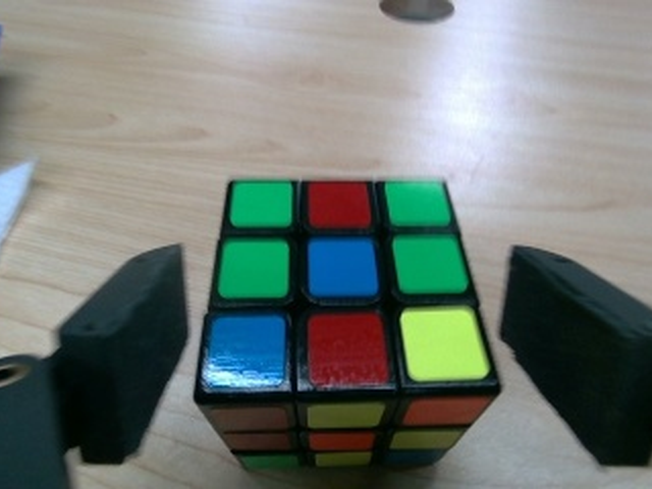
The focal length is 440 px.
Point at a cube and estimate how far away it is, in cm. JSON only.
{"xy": [347, 377], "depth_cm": 6.9}
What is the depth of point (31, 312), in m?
0.155
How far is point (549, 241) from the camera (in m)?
0.171
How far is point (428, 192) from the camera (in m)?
0.093
